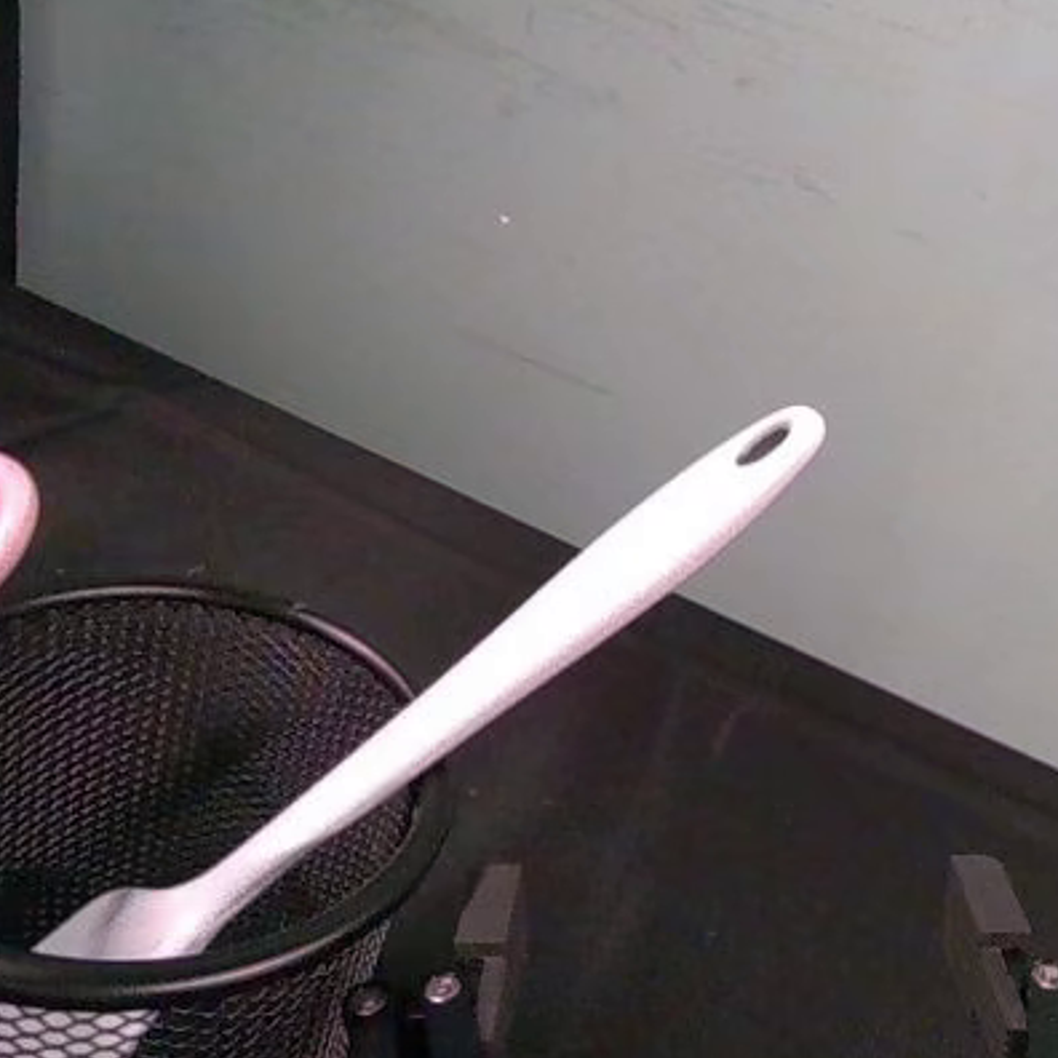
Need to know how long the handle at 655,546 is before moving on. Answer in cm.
Around 13.2cm
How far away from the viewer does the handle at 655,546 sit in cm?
Around 17.0cm
